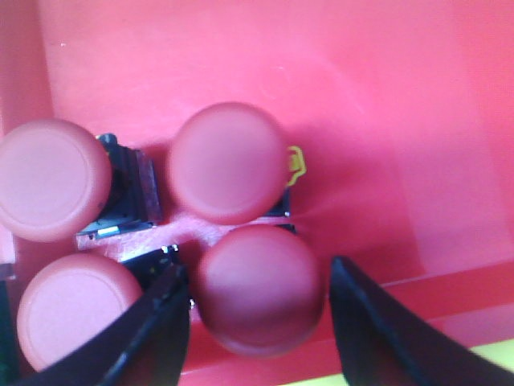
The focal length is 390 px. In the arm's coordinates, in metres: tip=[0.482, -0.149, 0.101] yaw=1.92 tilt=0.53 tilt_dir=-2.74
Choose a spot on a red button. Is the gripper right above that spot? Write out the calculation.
Red button: pixel (262, 289)
Spot straight below the gripper: (264, 292)
Gap right in the picture ≈ -0.001 m
Gap up in the picture ≈ 0.001 m
Picture right, in the arm's axes = (cos(yaw), sin(yaw)) = (cos(1.92), sin(1.92)) = (-0.342, 0.940)
Picture up, in the arm's axes = (-sin(yaw), cos(yaw)) = (-0.940, -0.342)
Move = gap right × picture right + gap up × picture up = -0.001 × (-0.342, 0.940) + 0.001 × (-0.940, -0.342) = (-0.001, -0.001) m
Goal = tip + move = (0.482, -0.149) + (-0.001, -0.001) = (0.481, -0.150) m
Distance to move = √((-0.001)² + (-0.001)²) = 0.001 m
Lined up (within 0.02 m)? 0.001 < 0.02, so yes
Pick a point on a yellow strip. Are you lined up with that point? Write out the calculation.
Yellow strip: pixel (503, 354)
Spot straight below the gripper: (264, 292)
Gap right in the picture ≈ 0.108 m
Gap up in the picture ≈ -0.037 m
Picture right, in the arm's axes = (cos(yaw), sin(yaw)) = (cos(1.92), sin(1.92)) = (-0.342, 0.940)
Picture up, in the arm's axes = (-sin(yaw), cos(yaw)) = (-0.940, -0.342)
Move = gap right × picture right + gap up × picture up = 0.108 × (-0.342, 0.940) + (-0.037) × (-0.940, -0.342) = (-0.002, 0.114) m
Goal = tip + move = (0.482, -0.149) + (-0.002, 0.114) = (0.480, -0.035) m
Distance to move = √((-0.002)² + 0.114²) = 0.114 m
Lined up (within 0.02 m)? 0.114 ≥ 0.02, so no
